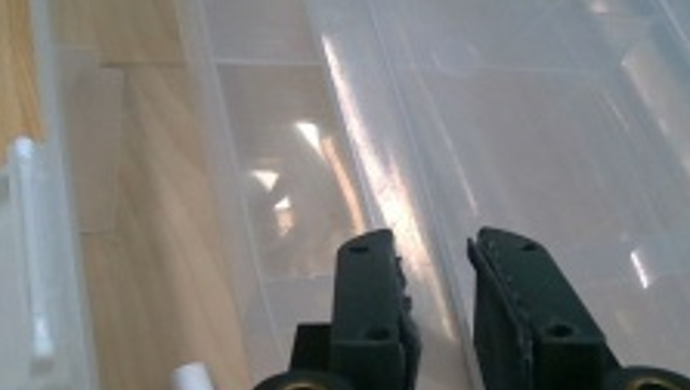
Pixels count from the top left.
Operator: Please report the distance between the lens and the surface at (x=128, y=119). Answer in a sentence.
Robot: In camera coordinates, the surface at (x=128, y=119) has a depth of 31.5 centimetres.
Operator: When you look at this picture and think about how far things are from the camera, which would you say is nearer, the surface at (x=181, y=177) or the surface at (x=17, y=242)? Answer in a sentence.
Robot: Between the surface at (x=181, y=177) and the surface at (x=17, y=242), the lens is nearest to the surface at (x=17, y=242).
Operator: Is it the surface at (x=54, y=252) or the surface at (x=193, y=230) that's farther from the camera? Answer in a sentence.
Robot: Measured from the camera, the farther of the surface at (x=54, y=252) and the surface at (x=193, y=230) is the surface at (x=193, y=230).
